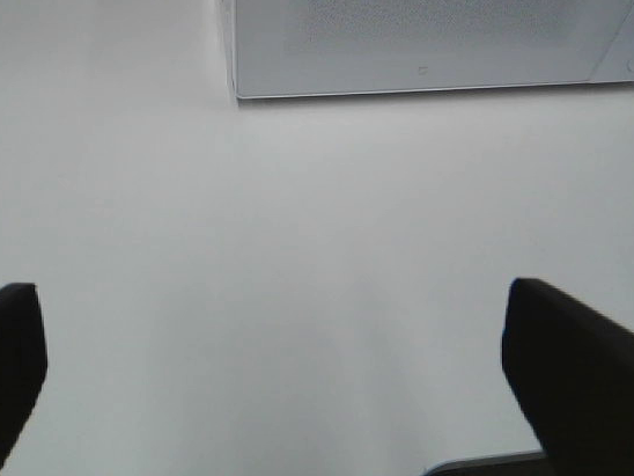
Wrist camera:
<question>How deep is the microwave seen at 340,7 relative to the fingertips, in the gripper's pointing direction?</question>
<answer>The microwave seen at 340,7 is 0.350 m ahead.</answer>
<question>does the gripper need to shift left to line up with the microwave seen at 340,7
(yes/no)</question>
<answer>No</answer>
